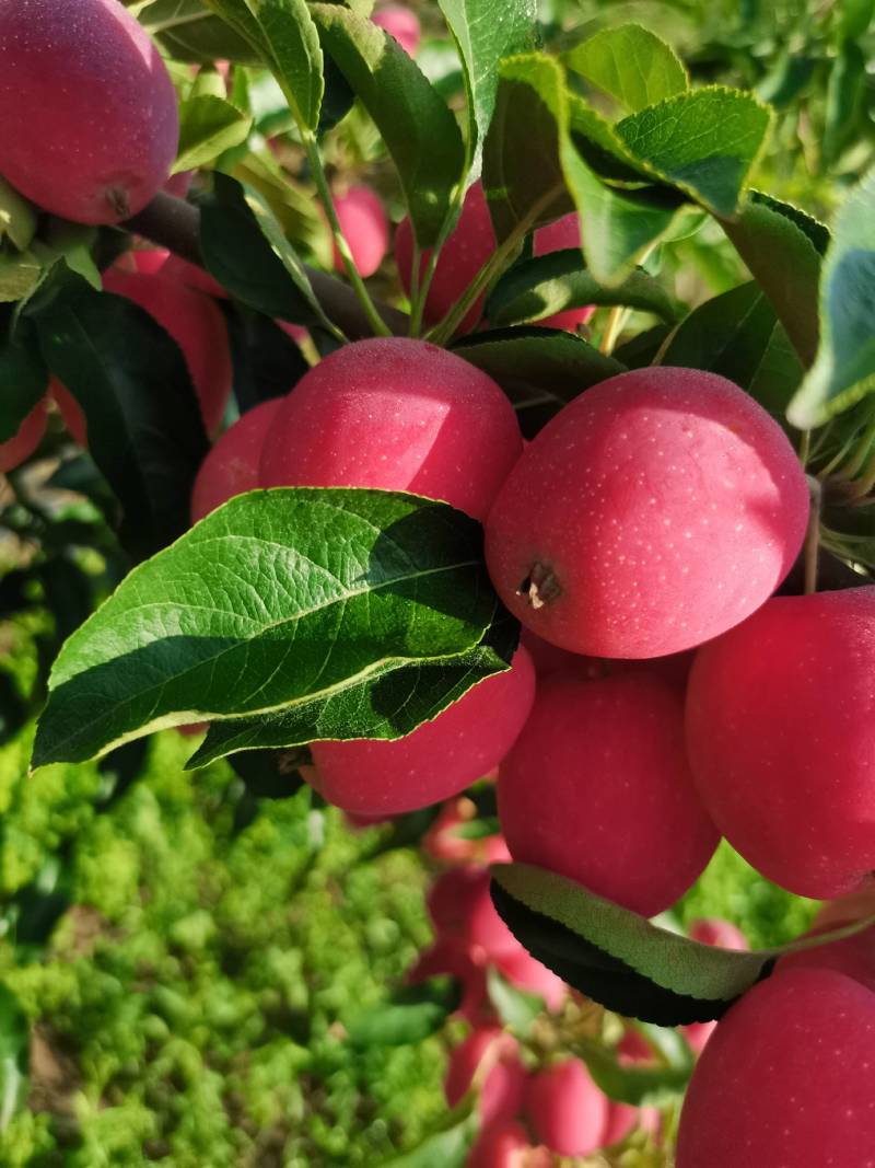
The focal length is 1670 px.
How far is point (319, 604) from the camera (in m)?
0.210
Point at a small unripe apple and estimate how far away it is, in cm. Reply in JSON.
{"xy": [648, 517], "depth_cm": 20.8}
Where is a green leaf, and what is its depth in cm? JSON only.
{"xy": [268, 613], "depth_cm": 20.8}
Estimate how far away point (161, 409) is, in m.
0.297
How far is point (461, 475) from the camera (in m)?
0.224
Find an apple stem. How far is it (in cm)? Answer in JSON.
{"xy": [812, 536], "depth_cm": 23.4}
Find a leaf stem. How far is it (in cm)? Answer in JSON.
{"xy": [342, 239], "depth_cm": 25.7}
